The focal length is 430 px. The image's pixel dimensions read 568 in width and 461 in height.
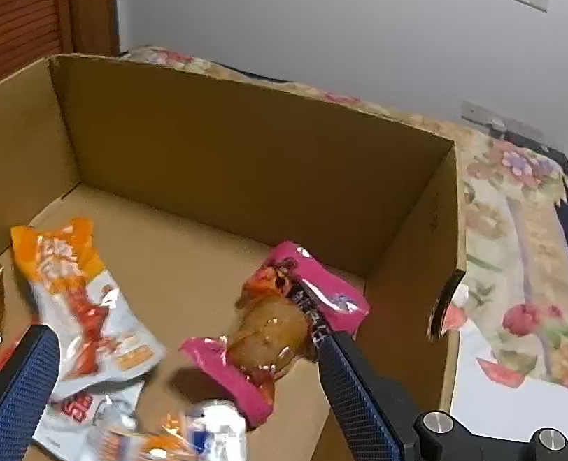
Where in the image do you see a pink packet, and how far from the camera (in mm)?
(285, 315), 244 mm

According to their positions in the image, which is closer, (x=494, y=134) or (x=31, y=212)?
(x=31, y=212)

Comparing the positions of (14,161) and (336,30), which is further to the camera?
(336,30)

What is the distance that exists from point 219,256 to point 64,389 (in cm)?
14.9

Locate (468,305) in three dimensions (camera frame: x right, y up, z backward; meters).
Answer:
(0.321, -0.127, -0.686)

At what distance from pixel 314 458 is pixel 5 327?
212mm

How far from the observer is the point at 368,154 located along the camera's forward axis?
0.257 metres

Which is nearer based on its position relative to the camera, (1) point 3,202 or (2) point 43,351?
(2) point 43,351

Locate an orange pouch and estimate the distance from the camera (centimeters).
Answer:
(75,294), 24.8 centimeters

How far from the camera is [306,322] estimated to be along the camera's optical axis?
0.252m

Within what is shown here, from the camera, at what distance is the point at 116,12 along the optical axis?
1918 millimetres

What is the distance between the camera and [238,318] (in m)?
0.275

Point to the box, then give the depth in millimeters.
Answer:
[271,147], 277 millimeters

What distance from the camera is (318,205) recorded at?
0.291 meters

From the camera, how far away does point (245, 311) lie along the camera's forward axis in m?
0.270

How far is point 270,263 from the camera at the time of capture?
11.10 inches

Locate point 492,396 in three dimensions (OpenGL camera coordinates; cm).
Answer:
(14.5, -10.9, -25.0)

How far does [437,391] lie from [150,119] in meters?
0.258

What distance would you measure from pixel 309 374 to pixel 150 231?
16.4 centimetres

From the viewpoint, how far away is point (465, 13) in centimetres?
153.4
